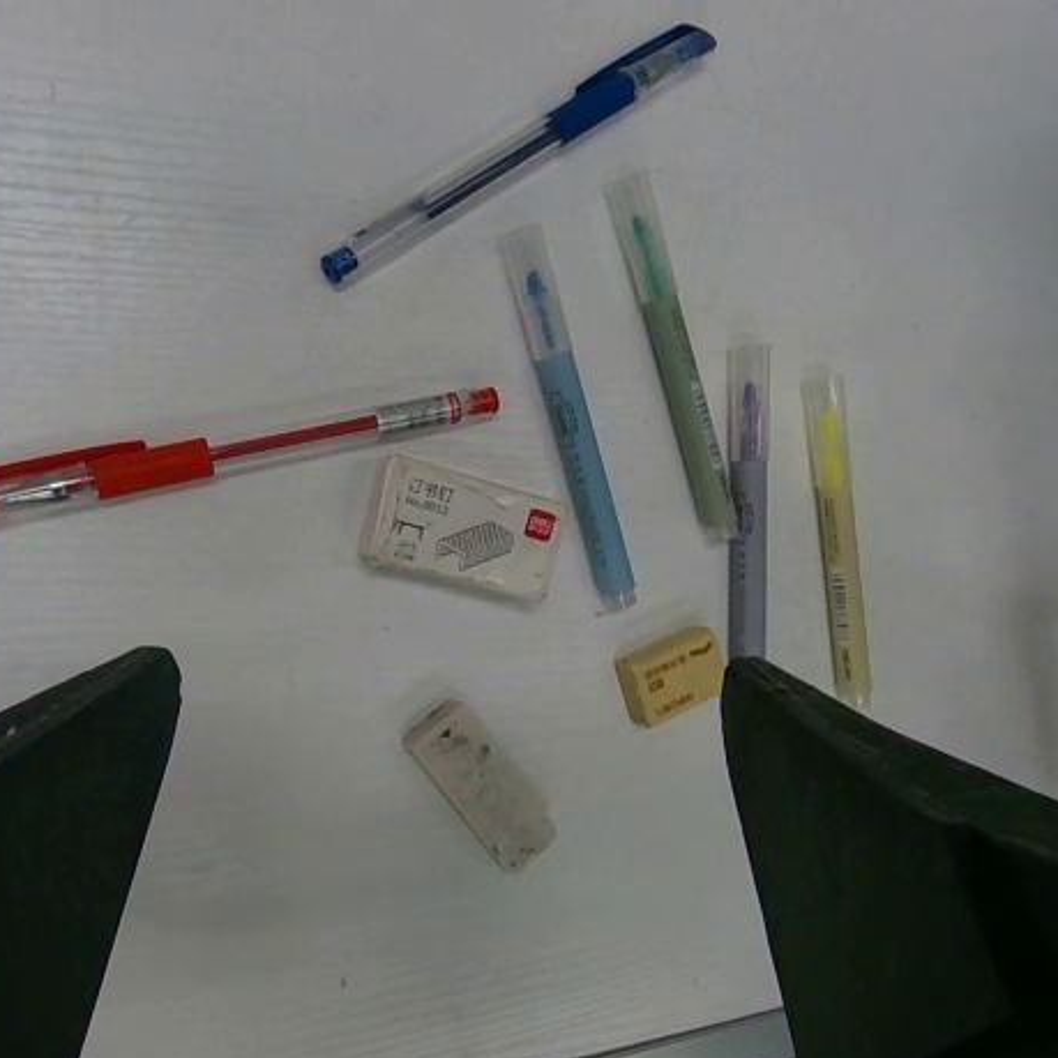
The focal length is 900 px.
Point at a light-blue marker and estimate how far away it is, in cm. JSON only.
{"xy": [572, 416], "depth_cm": 27.1}
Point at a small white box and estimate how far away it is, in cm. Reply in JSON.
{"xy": [464, 526], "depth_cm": 25.3}
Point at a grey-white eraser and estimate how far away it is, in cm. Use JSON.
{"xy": [478, 784], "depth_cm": 26.5}
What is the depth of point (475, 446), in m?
0.268
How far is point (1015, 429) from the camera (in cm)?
35.2
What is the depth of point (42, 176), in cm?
22.2
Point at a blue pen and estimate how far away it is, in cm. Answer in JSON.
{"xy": [517, 150], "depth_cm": 26.4}
